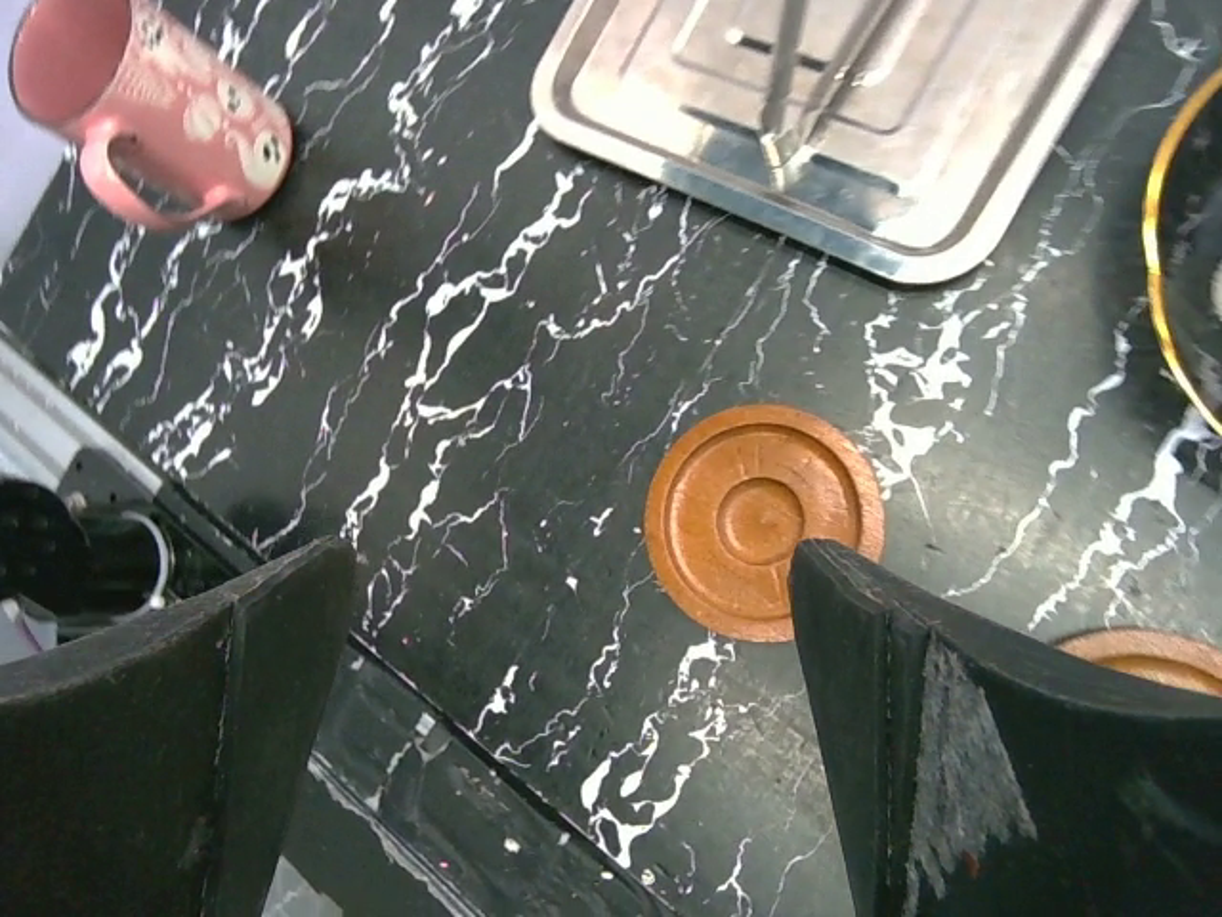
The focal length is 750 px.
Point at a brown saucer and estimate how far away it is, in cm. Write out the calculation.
Location: (760, 478)
Edge pixels: (672, 598), (845, 436)
Apparent size = sqrt((845 - 672)^2 + (598 - 436)^2) = 237 px
Physical size: about 10.8 cm
Depth = focal length * physical size / apparent size = 750 * 10.8 / 237 = 34.2 cm
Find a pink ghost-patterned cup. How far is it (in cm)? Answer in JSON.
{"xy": [134, 75], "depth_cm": 37.1}
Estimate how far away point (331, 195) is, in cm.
46.3
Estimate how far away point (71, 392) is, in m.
0.519
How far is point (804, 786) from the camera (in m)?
0.334
